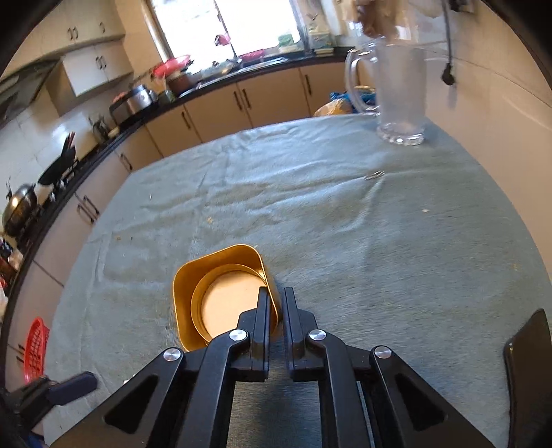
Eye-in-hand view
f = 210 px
1. Using depth, how far is point (197,85) from point (391,337) (metres)? Reply in plain English.
Between point (197,85) and point (391,337), the distance is 1.891 metres.
2. how far apart point (115,316) and point (408,230)
I need it in metres. Reply in plain English.
Going straight from point (115,316) to point (408,230) covers 0.311 metres.
3. Distance, point (387,129) to point (172,149) (metres)? Reply in plain English.
Point (387,129) and point (172,149) sit about 1.474 metres from each other.
4. Pick the nearer of point (197,85) and point (387,129). Reply in plain English.
Point (197,85) and point (387,129) differ in depth, and the closer of them is point (387,129).
5. please estimate depth for point (172,149)
I need it in metres. Reply in plain English.
The z-distance from the camera to point (172,149) is 1.319 metres.
6. What's the front-to-back distance from point (115,316) to point (142,113), relative to the camera (metres)? Reply in plain English.
Behind point (115,316), at a greater camera distance, sits point (142,113), by 0.921 metres.
7. How far does point (391,337) lie from the point of view of this shot (metres)? Reply in plain English.
As far as I can tell, point (391,337) is 0.113 metres from the camera.
